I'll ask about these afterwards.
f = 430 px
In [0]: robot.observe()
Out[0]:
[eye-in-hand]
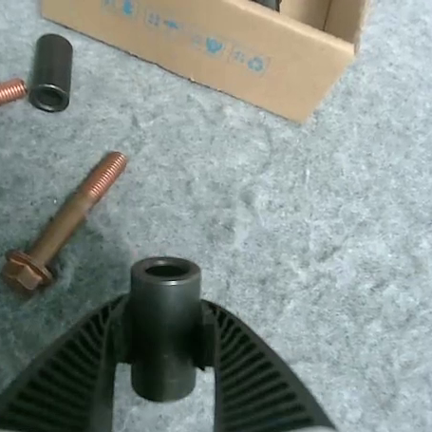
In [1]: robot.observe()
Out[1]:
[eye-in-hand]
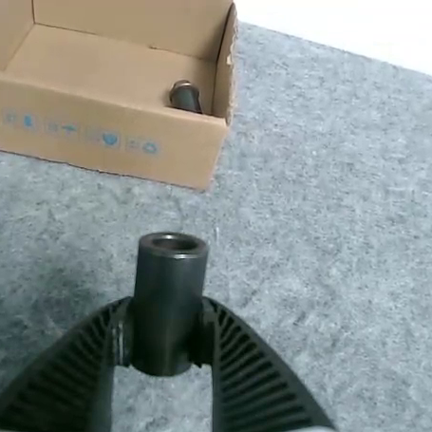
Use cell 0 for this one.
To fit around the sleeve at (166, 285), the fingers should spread 2 centimetres.
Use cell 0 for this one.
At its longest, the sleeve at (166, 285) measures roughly 4 centimetres.
